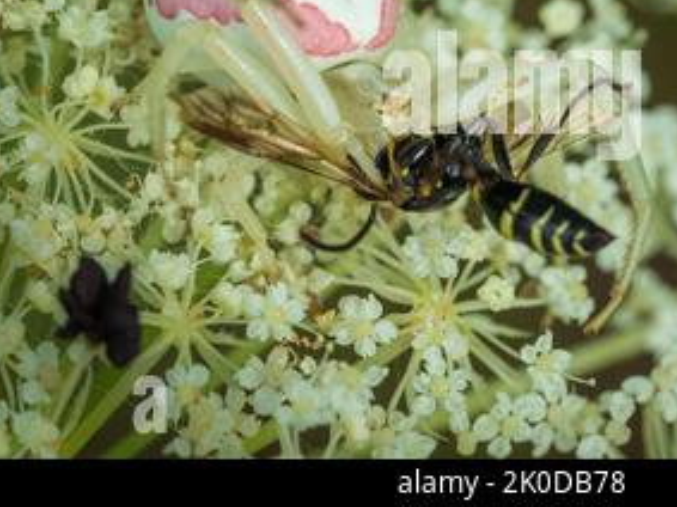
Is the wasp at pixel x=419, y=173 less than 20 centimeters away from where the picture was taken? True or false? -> True.
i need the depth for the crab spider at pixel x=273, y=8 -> About 7.7 centimeters.
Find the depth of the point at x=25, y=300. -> About 7.7 centimeters.
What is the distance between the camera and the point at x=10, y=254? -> About 7.7 centimeters.
